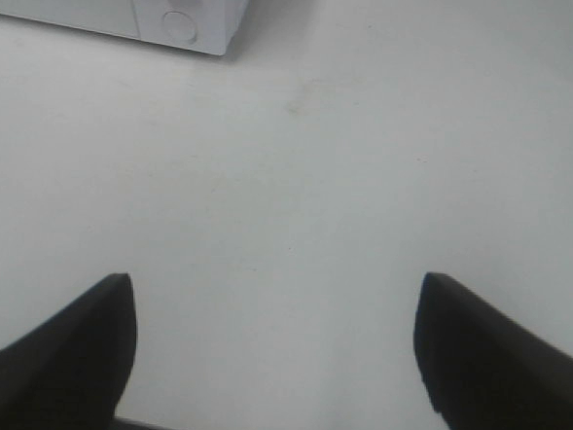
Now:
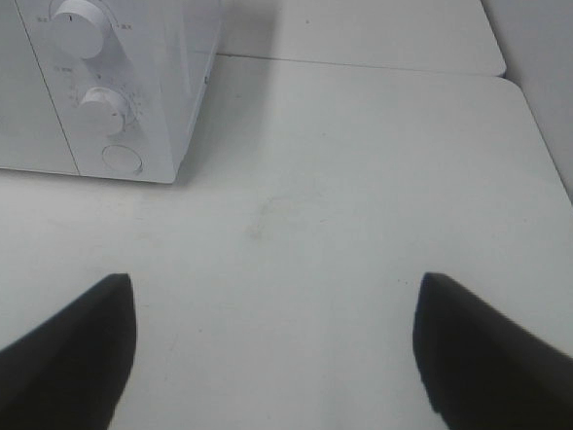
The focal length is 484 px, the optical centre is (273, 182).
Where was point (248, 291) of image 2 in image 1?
[283, 155]
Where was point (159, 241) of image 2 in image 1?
[207, 106]
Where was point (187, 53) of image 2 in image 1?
out of view
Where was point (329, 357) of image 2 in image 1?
[347, 214]
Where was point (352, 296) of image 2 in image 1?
[375, 169]
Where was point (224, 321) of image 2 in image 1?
[259, 176]
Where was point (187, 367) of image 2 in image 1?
[225, 206]
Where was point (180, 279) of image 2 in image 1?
[224, 139]
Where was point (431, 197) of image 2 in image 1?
[465, 93]
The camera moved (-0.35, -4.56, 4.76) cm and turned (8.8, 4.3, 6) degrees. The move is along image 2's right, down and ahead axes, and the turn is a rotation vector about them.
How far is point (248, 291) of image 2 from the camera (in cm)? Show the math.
In image 1: (283, 155)
Lens distortion: small
Without the rotation = (283, 155) rotated by (-8.8, -4.3, -6) degrees = (248, 230)
Parallax in y = 230 − 291 = -61 px
Pixels from centre = 230 − 182 = 48 px
Depth = (focal length × move down − pixels from centre × move ahead) / parallax = (484 × (-4.56) − 48 × 4.76) / (-61) = (-2207.04 − 228.48) / (-61) = -2435.52 / (-61) = 39.9 cm
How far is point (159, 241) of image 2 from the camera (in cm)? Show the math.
In image 1: (207, 106)
Lens distortion: small
Without the rotation = (207, 106) rotated by (-8.8, -4.3, -6) degrees = (167, 190)
Parallax in y = 190 − 241 = -51 px
Pixels from centre = 190 − 182 = 8 px
Depth = (focal length × move down − pixels from centre × move ahead) / parallax = (484 × (-4.56) − 8 × 4.76) / (-51) = (-2207.04 − 38.08) / (-51) = -2245.12 / (-51) = 44.0 cm
